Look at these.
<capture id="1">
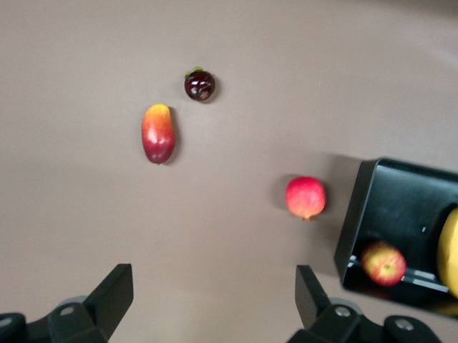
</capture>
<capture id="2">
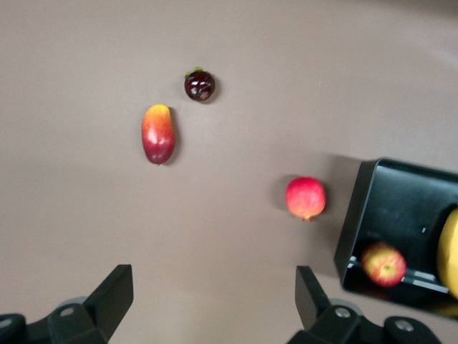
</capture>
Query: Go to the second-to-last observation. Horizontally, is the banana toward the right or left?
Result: Right.
